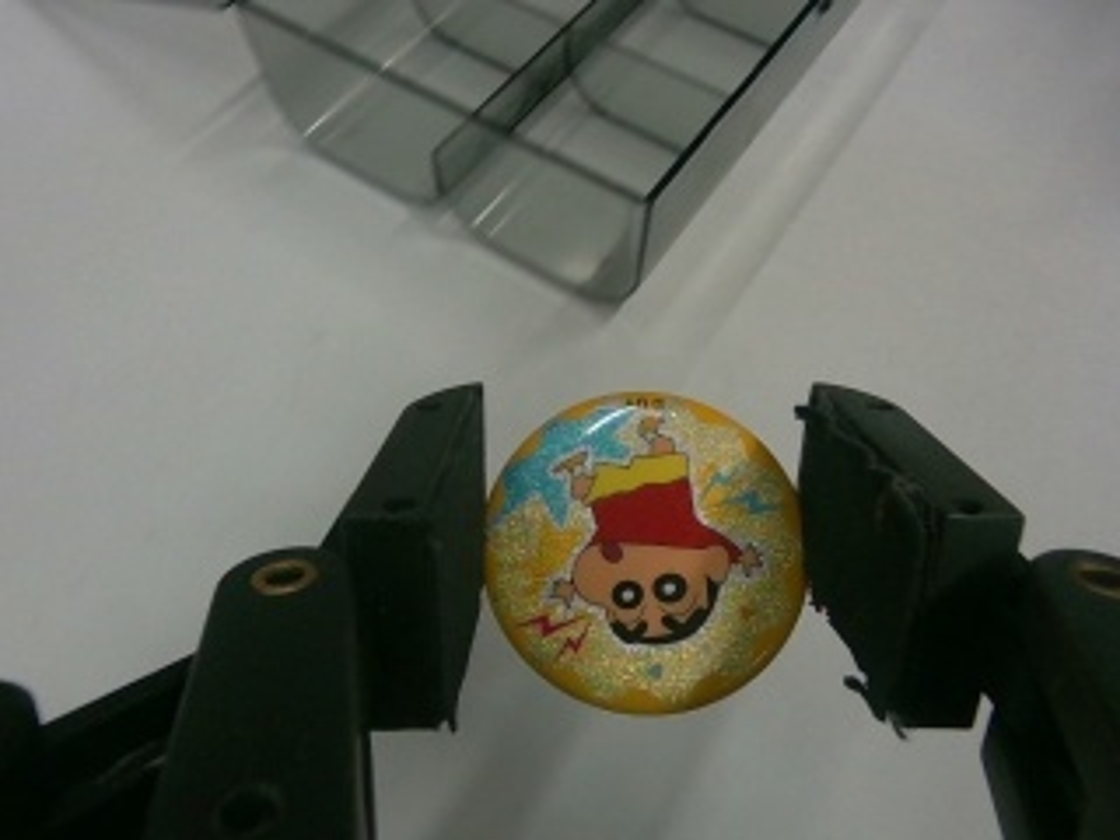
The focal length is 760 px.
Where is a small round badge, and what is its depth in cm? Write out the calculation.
Position in the image: (642, 512)
Edges: (645, 393), (645, 712)
Size in pixels = 712 - 393 = 319 px
Real size: about 3.8 cm
Distance from the camera = focal length * real size / size in pixels = 760 * 3.8 / 319 = 9.1 cm
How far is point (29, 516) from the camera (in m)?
0.175
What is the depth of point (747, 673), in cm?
8.6
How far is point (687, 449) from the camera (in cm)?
9.3
